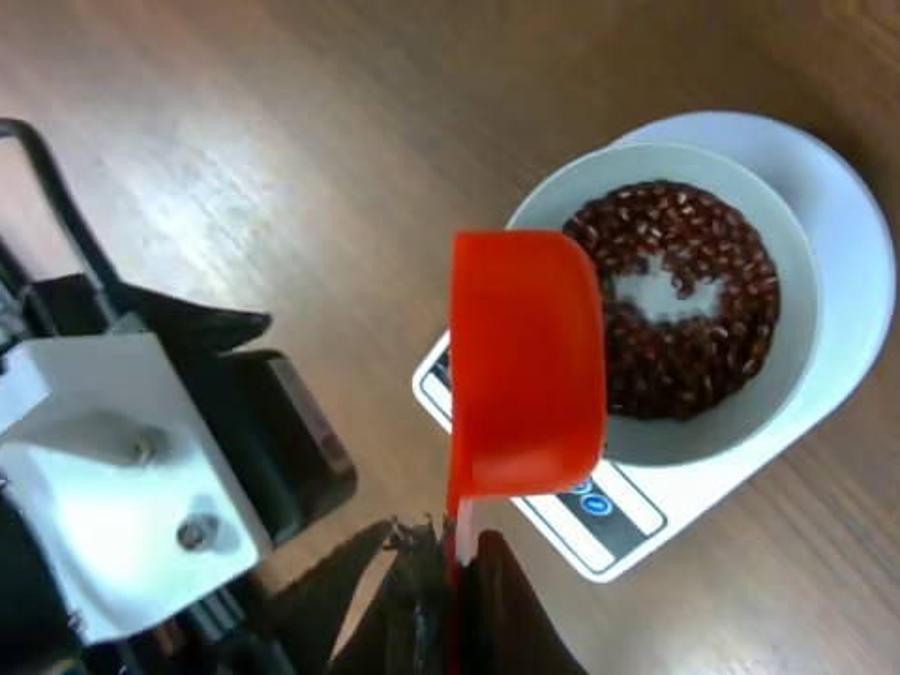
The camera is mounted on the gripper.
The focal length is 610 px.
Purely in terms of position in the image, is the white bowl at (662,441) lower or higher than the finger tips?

higher

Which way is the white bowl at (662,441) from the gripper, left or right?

right

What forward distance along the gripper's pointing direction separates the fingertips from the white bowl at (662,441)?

approx. 13.2 centimeters

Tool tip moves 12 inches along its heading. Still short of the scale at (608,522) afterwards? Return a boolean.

false

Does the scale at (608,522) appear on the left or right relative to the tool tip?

right

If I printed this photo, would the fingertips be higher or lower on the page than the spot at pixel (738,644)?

higher

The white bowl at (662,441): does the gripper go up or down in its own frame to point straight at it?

down

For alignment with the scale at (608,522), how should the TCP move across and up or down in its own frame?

7.1 centimeters right and 14.3 centimeters down

